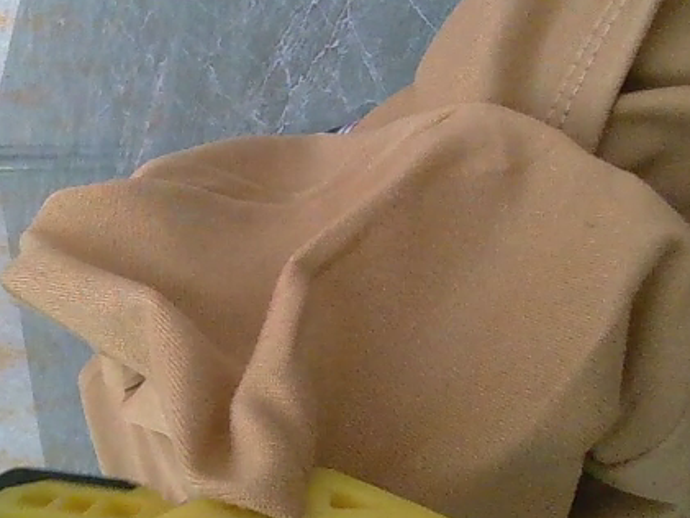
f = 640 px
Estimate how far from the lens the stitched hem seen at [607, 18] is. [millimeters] 125 millimeters
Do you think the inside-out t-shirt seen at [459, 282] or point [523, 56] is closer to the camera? The inside-out t-shirt seen at [459, 282]
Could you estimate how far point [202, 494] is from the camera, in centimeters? 8.1 centimeters
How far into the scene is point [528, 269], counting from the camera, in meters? 0.109 meters
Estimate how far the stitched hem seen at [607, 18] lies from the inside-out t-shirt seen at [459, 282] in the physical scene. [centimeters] 6.1 centimeters
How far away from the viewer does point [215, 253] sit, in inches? 4.4 inches
